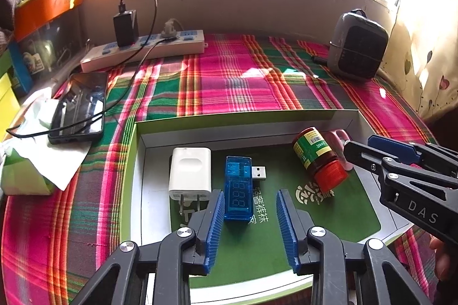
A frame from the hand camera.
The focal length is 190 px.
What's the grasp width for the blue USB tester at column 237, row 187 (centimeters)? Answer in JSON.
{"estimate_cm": 2.2}

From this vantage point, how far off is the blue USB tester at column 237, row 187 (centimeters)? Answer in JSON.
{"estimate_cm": 14.6}

